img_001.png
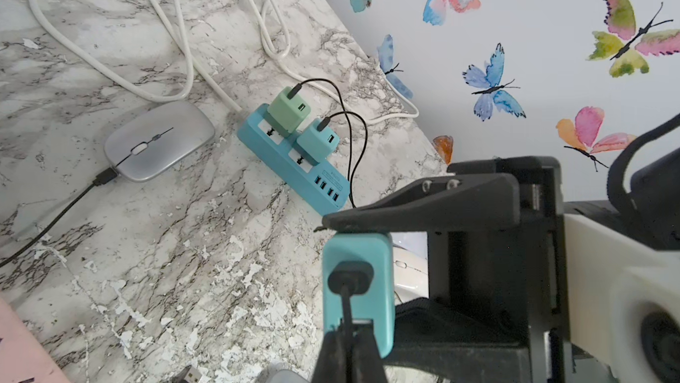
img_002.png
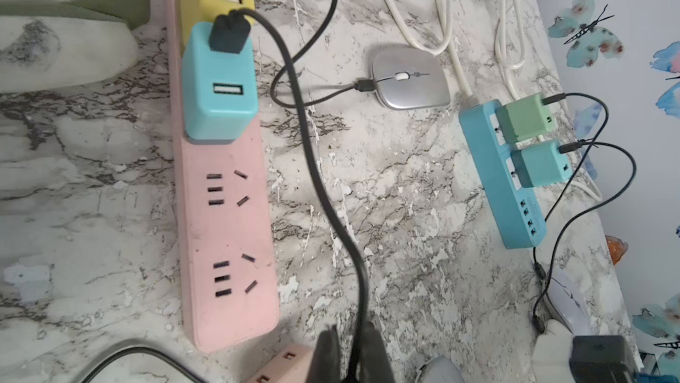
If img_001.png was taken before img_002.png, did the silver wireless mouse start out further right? no
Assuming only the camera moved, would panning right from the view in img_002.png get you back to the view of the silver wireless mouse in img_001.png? yes
